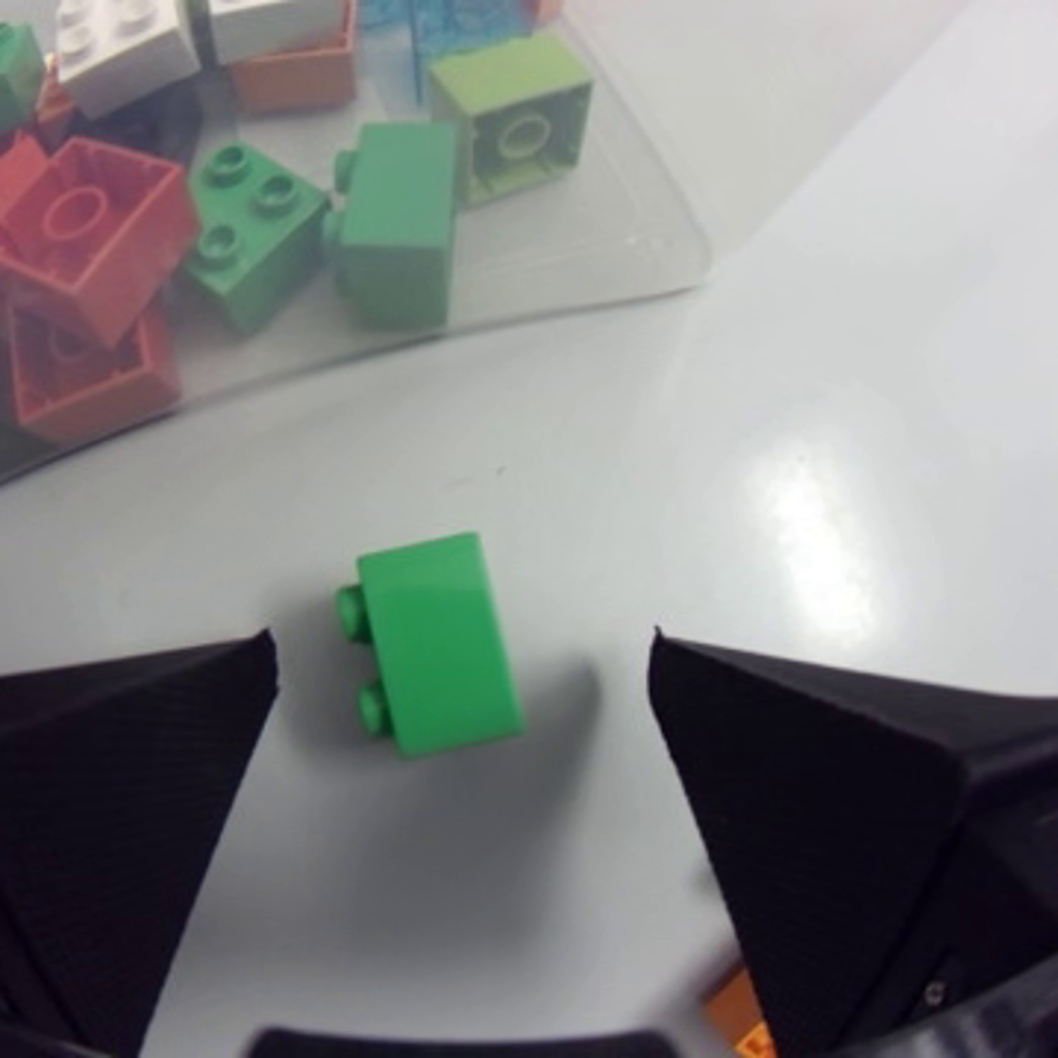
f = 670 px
1. How wide is the green plastic duplo brick located at column 436, row 648, so I know how far to open the claw (mm)? Roughly is fine.
19
2. How long is the green plastic duplo brick located at column 436, row 648 at its longest point (mm)? Roughly is fine.
31
3. Is it the white worktop located at column 959, row 386 or the green plastic duplo brick located at column 436, row 648 that's closer to the camera?
green plastic duplo brick
